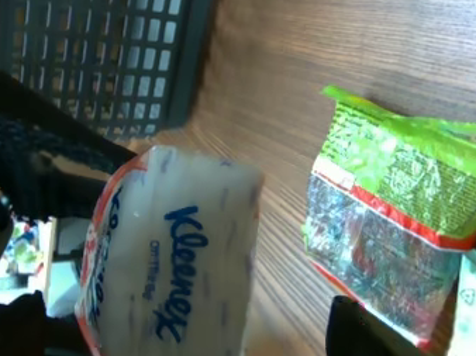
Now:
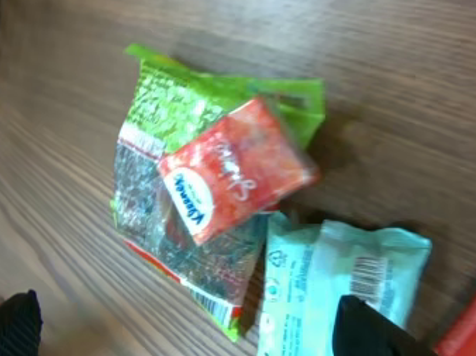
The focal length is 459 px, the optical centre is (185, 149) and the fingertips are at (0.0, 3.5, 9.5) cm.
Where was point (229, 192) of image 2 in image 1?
[416, 227]
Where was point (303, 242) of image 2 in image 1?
out of view
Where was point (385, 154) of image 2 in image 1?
out of view
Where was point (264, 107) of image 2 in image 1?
[457, 148]
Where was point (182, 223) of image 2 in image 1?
[369, 251]
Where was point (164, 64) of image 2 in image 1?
[358, 104]
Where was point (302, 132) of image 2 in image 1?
out of view
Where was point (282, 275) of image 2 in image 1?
[474, 314]
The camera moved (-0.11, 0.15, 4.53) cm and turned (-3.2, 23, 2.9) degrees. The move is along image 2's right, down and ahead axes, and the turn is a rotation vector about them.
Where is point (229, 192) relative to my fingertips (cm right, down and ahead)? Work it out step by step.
In image 1: (416, 227)
Lens distortion: small, but the point shifts too little to triangulate reliably
Estimated depth: about 23.7 cm
Right of the camera = (x - centre x) * depth / focal length = (229 - 185) * 23.7 / 459 = 2.3 cm
Down from the camera = (y - centre y) * depth / focal length = (192 - 149) * 23.7 / 459 = 2.2 cm
From the fingertips = (right, down, depth) - fingertips = (2.3, 2.2, 23.7) - (0.0, 3.5, 9.5) = (2.3, -1.3, 14.2) cm
Between the fingers? no
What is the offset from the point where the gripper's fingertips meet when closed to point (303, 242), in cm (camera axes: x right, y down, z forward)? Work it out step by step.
In image 1: out of view, so can't triangulate
Estimated depth: about 24.4 cm
Right of the camera = (x - centre x) * depth / focal length = (303 - 185) * 24.4 / 459 = 6.3 cm
Down from the camera = (y - centre y) * depth / focal length = (242 - 149) * 24.4 / 459 = 4.9 cm
From the fingertips = (right, down, depth) - fingertips = (6.3, 4.9, 24.4) - (0.0, 3.5, 9.5) = (6.3, 1.4, 14.9) cm
Between the fingers? no
